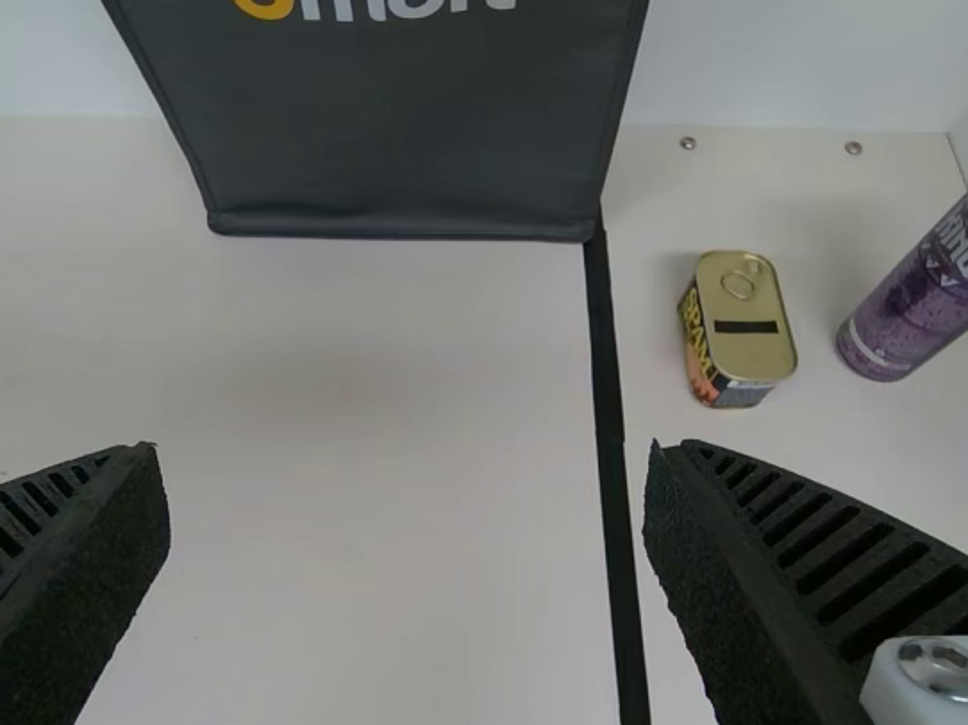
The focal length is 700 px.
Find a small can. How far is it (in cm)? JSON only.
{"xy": [738, 338], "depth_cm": 45.8}
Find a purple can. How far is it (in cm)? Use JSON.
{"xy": [965, 266], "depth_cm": 39.2}
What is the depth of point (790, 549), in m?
0.085
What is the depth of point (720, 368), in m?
0.449
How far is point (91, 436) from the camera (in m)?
0.467
